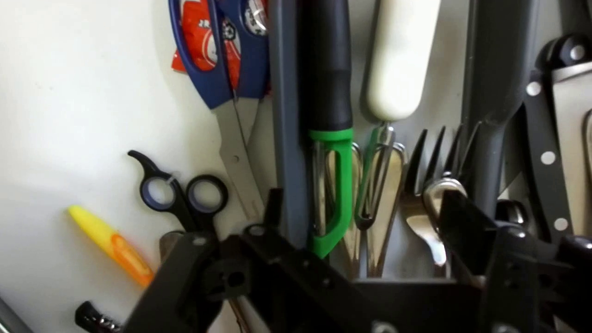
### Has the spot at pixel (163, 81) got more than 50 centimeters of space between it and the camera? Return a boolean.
False

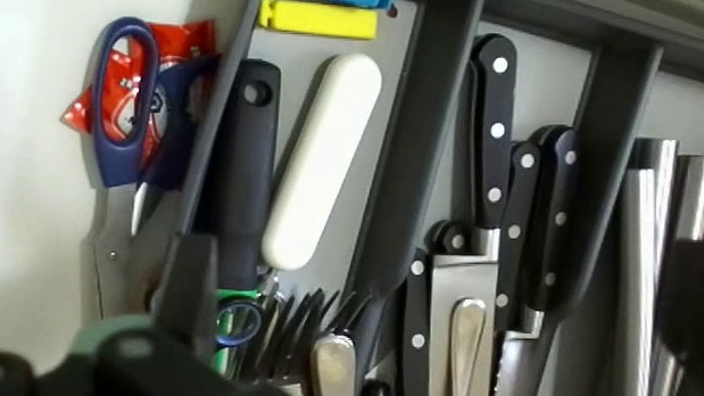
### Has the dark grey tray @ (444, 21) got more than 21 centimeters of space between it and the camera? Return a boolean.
True

